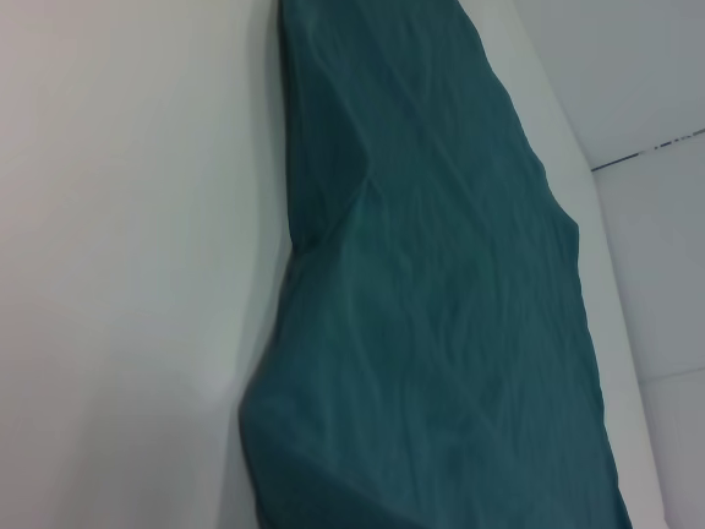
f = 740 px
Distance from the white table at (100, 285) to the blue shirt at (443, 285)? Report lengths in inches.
10.0
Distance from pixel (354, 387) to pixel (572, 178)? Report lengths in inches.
31.7
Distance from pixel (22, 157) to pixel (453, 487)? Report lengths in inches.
9.4
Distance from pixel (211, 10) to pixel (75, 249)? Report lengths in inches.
5.2
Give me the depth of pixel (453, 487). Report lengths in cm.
33.7
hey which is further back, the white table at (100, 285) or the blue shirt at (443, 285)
blue shirt
